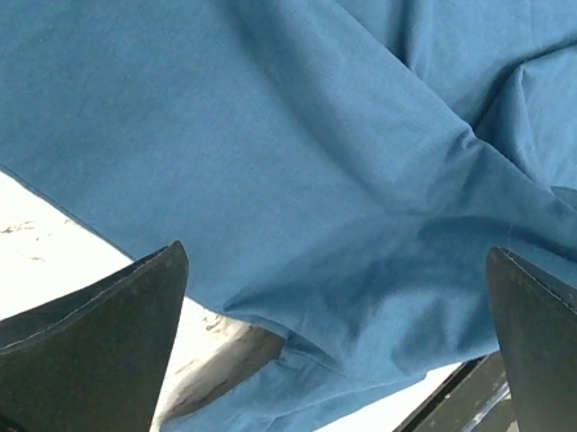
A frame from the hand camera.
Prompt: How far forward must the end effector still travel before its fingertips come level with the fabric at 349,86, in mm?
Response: Roughly 94 millimeters

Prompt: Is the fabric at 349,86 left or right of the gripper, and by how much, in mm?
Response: Right by 3 millimeters

